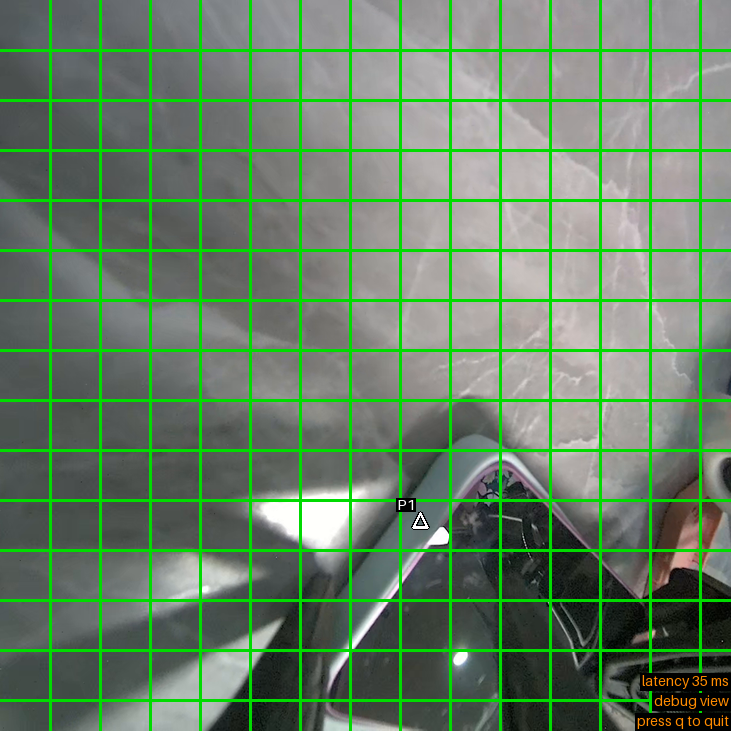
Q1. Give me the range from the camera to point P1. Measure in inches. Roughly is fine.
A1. 4 in

